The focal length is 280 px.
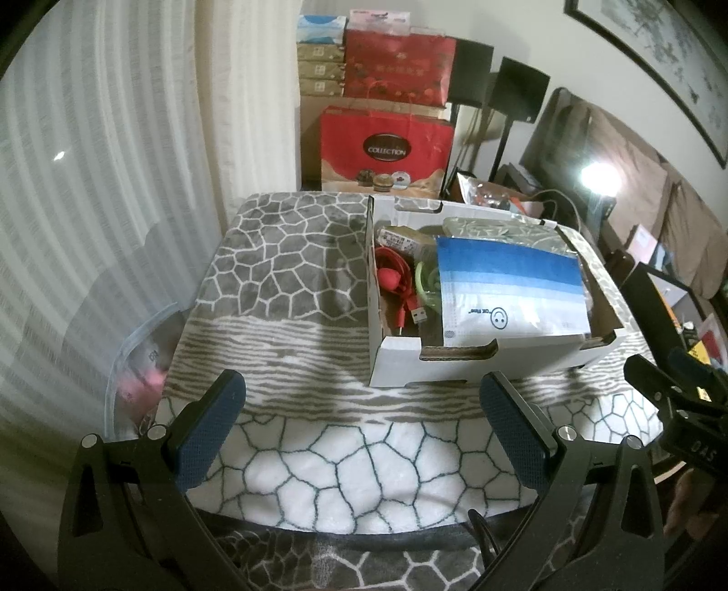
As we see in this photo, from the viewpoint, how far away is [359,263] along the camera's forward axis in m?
0.302

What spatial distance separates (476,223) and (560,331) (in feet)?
0.451

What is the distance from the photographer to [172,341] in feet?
1.525

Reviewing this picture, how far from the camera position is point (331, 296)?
0.884 ft

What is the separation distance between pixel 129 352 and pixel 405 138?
740mm

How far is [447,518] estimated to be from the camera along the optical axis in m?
0.141

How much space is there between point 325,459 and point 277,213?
303mm

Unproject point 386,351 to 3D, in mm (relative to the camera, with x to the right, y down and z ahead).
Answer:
(14, 35, 165)

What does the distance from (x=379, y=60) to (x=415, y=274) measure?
634 millimetres

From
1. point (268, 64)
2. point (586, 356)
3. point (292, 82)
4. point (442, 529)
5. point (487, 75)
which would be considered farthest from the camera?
point (487, 75)

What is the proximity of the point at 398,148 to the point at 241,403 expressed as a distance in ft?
2.217

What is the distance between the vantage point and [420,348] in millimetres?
164

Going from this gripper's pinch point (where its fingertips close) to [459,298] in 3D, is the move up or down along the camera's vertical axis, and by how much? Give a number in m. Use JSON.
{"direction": "up", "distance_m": 0.031}

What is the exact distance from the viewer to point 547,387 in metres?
0.212

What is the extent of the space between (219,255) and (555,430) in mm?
339

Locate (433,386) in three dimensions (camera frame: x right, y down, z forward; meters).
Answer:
(0.057, 0.074, 0.213)

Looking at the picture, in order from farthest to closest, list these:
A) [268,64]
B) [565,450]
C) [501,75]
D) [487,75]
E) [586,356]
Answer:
[501,75] → [487,75] → [268,64] → [586,356] → [565,450]

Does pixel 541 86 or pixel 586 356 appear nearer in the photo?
pixel 586 356

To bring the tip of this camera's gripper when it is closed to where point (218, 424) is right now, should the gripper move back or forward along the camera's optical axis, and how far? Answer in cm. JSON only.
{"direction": "back", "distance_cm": 5.3}

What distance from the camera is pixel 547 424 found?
6.7 centimetres

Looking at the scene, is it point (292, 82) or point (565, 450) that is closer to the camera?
point (565, 450)

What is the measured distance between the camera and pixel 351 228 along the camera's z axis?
0.342 meters

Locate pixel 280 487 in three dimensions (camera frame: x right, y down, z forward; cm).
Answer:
(-5.6, 13.2, 15.2)

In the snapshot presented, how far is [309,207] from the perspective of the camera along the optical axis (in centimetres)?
36.7

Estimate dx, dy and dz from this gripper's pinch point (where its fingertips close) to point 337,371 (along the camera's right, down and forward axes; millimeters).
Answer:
(-20, 27, 88)

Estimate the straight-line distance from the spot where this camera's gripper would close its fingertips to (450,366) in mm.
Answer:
81

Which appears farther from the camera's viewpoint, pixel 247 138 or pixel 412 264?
pixel 247 138
